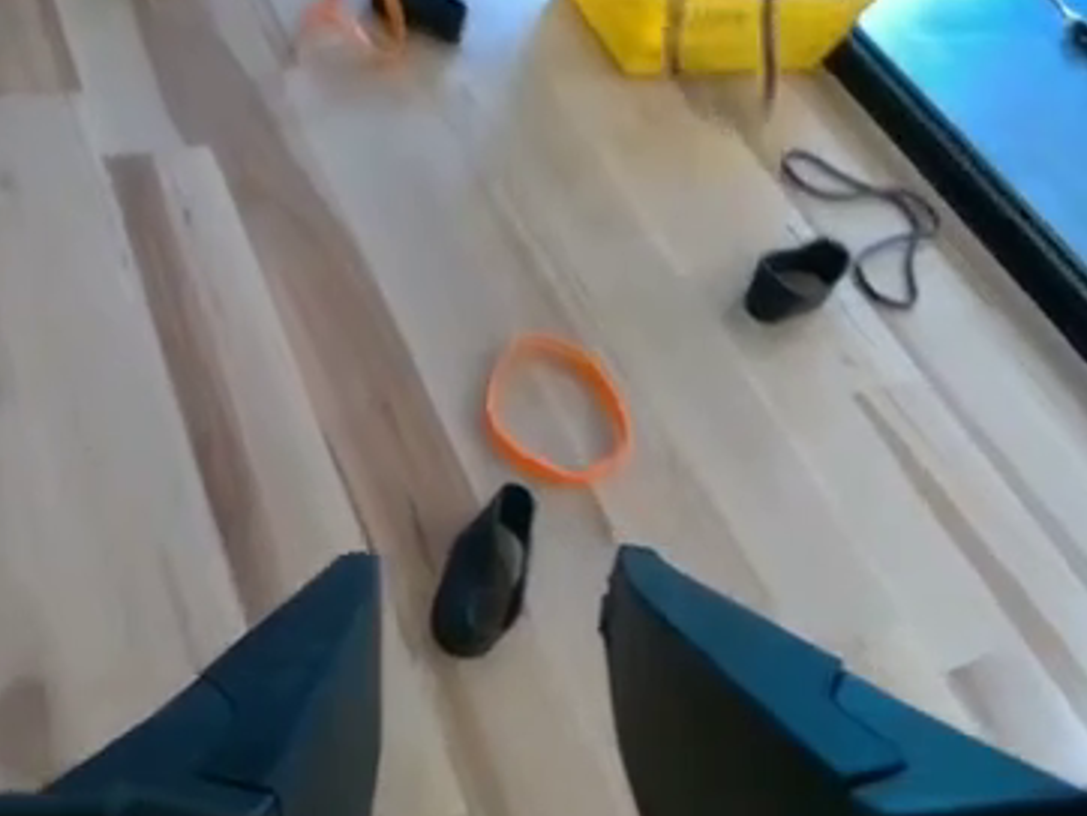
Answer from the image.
Can you tell me if the yellow basket at 719,19 is right or left of the black shoe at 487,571 in this shot?
Answer: right
Which vertical direction in the image is the yellow basket at 719,19 from the black shoe? Answer up or down.
Answer: up
The black shoe is fixed in place. Closer to the camera or farther from it: which way does the yellow basket at 719,19 have to go to reach it?
Answer: closer
With an aperture of 4.5 cm, is the gripper too narrow for the black shoe? True or false?
Answer: false
